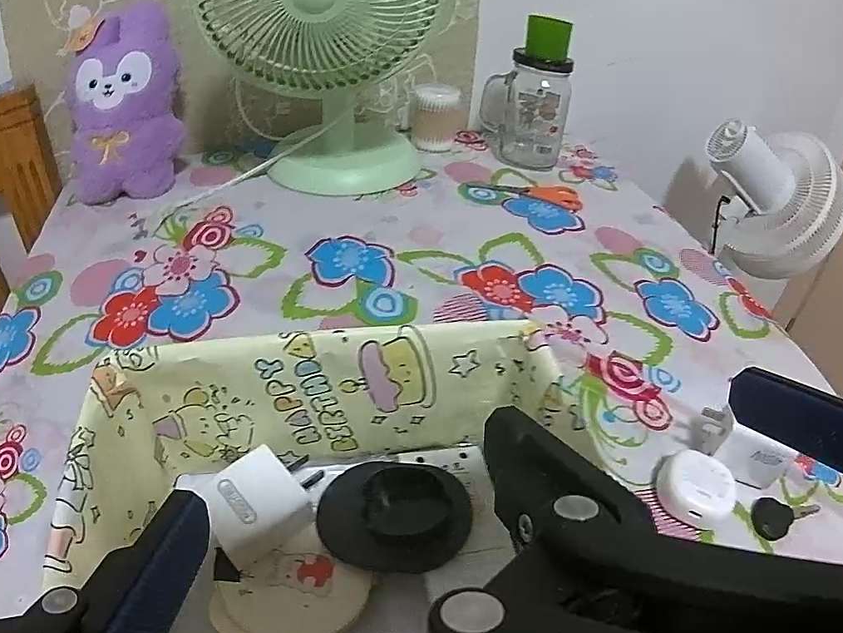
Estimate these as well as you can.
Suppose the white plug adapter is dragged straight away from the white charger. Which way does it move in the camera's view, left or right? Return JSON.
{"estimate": "left"}
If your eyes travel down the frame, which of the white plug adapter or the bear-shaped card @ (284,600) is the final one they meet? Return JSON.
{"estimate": "the bear-shaped card"}
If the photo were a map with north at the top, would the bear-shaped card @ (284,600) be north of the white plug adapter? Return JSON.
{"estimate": "no"}
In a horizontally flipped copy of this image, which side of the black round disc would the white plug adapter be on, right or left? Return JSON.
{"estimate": "right"}
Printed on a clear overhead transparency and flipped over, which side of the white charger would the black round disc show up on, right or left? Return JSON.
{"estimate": "right"}
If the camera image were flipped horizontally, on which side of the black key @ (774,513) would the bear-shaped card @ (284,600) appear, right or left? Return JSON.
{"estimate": "right"}
